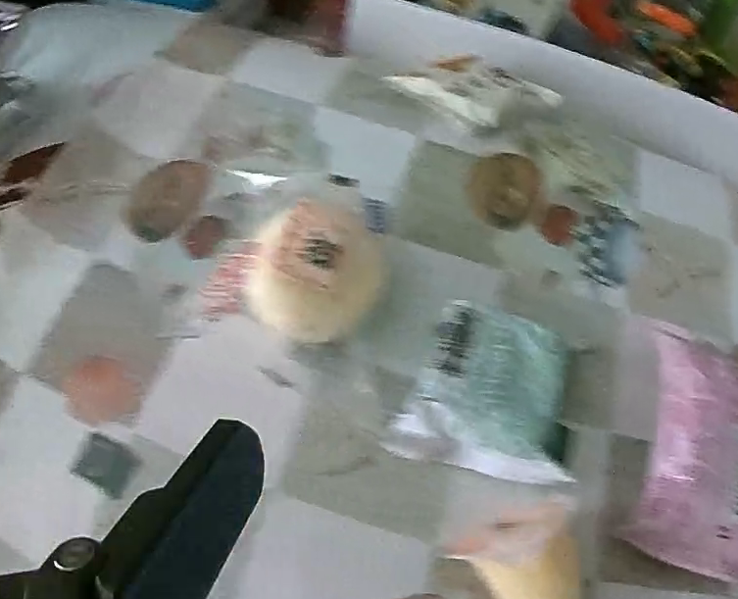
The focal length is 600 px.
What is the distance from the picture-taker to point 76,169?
28.8cm

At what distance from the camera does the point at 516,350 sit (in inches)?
9.01

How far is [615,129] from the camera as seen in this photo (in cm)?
35.8

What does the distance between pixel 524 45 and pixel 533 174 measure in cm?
10.0

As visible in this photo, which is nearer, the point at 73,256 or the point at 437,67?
the point at 73,256

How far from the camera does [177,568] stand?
81 millimetres

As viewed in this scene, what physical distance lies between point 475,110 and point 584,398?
6.43 inches

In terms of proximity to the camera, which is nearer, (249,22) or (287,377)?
(287,377)

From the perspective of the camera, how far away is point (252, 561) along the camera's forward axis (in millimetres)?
200

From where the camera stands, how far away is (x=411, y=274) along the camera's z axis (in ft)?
0.91

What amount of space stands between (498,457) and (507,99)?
20.1 centimetres

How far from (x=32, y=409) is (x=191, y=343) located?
78mm

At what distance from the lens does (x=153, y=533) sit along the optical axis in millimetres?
80

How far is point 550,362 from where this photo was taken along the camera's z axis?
8.93 inches

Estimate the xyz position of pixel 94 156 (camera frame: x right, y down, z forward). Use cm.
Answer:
(-15.1, -7.1, 29.5)

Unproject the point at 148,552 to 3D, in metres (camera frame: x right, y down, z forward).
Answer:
(-0.033, 0.035, 0.076)

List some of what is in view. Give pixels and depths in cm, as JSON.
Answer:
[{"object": "pink rectangular snack packet", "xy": [698, 448], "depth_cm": 19.8}, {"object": "checked bench", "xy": [27, 364], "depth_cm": 23.5}]

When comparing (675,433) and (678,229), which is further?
(678,229)
